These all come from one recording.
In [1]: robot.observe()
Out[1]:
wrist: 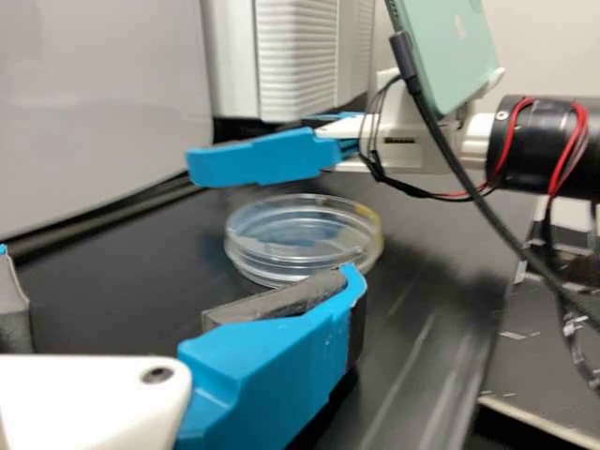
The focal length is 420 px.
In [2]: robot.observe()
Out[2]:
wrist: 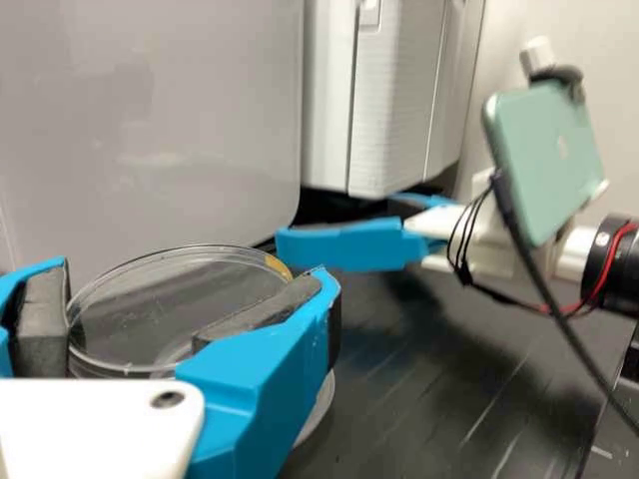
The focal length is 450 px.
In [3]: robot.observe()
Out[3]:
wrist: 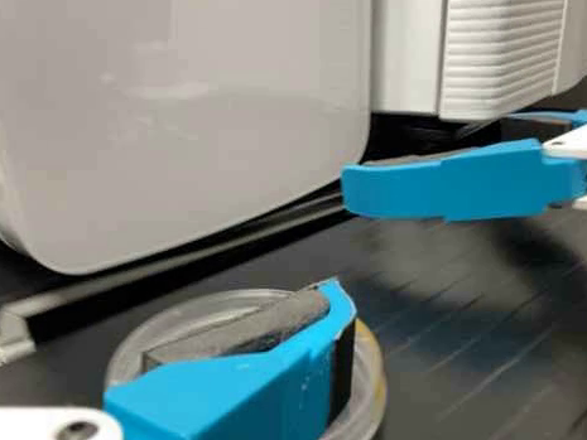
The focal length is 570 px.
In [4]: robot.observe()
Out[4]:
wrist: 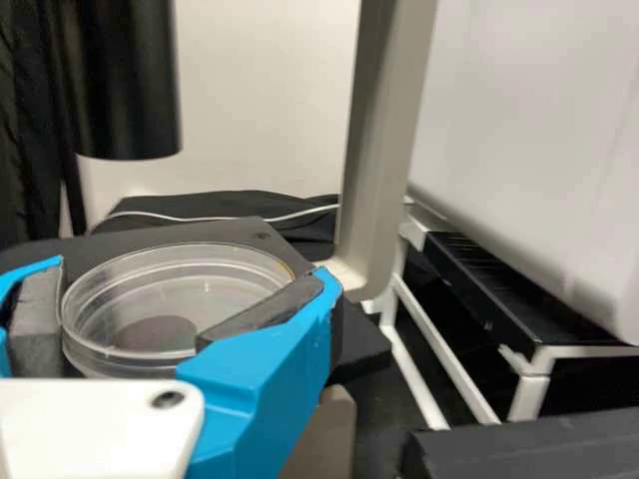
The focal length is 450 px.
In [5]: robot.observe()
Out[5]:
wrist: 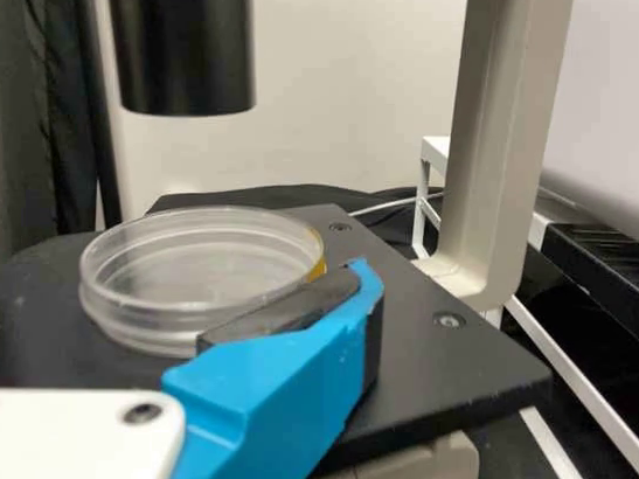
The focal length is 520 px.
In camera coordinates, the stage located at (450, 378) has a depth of 15.5 cm.
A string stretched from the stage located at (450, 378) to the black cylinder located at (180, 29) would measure 12.5 cm.
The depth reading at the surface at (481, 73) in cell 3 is 39.3 cm.
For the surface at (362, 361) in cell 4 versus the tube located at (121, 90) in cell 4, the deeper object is the surface at (362, 361) in cell 4.
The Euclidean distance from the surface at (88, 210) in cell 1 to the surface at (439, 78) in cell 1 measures 26.0 cm.
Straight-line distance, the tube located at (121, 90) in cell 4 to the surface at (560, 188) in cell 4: 22.5 cm.
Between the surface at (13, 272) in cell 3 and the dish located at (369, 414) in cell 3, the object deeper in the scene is the surface at (13, 272) in cell 3.
